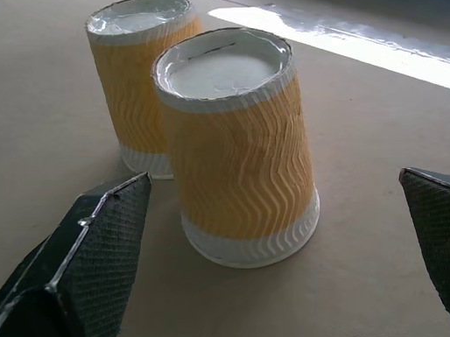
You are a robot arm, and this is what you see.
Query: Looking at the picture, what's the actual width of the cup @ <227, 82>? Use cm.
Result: It measures about 5.5cm.
